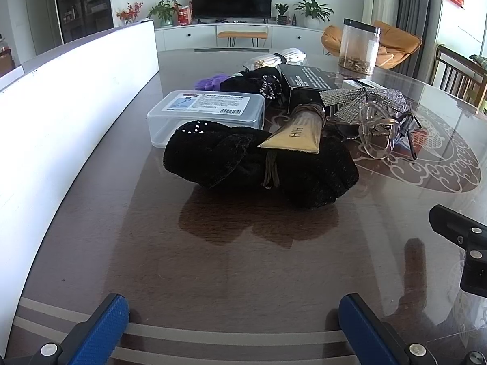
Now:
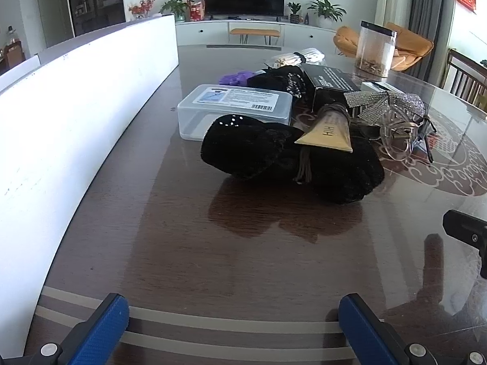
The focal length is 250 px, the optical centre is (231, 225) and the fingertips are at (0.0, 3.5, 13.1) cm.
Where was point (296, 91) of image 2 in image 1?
[269, 93]
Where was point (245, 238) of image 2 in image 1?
[213, 247]
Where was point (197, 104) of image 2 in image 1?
[166, 111]
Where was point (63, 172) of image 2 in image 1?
[37, 186]
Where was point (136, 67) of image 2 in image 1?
[112, 76]
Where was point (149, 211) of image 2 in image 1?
[119, 222]
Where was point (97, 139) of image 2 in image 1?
[71, 152]
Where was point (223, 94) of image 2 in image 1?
[193, 100]
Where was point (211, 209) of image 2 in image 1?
[179, 219]
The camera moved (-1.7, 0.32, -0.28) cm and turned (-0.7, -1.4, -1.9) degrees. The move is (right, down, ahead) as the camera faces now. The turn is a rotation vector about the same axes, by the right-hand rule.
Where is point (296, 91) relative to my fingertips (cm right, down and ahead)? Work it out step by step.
Match in image 1: (269, 93)
Lens distortion: too large to triangulate
Depth ~ 21.2 cm
Right of the camera ~ 6.2 cm
Down from the camera ~ -13.0 cm
Offset = (right, down, depth) - fingertips = (6.2, -13.0, 21.2) - (0.0, 3.5, 13.1) = (6.2, -16.5, 8.1) cm
Is that point where the fingertips would close? no
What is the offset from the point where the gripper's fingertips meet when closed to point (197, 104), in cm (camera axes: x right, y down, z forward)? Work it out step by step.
Match in image 1: (166, 111)
Lens distortion: too large to triangulate
Depth ~ 18.6 cm
Right of the camera ~ -2.8 cm
Down from the camera ~ -9.9 cm
Offset = (right, down, depth) - fingertips = (-2.8, -9.9, 18.6) - (0.0, 3.5, 13.1) = (-2.8, -13.4, 5.5) cm
Is that point where the fingertips would close? no
